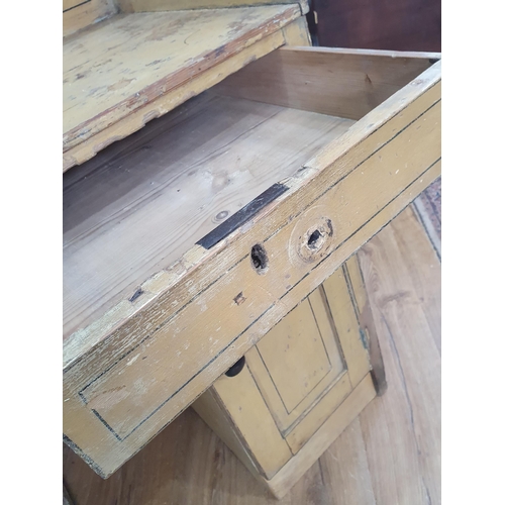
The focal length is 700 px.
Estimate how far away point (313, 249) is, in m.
0.676
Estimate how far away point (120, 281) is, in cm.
74.4
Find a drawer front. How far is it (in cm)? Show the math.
Pixel: (245, 287)
Edge pixels: (76, 450), (439, 66)
Apparent size = √((439 - 76)² + (450 - 66)²) = 528 px
True size ≈ 48.3 cm
Depth = focal length · true size / apparent size = 700 · 48.3 / 528 = 64.0 cm
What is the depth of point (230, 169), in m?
0.861
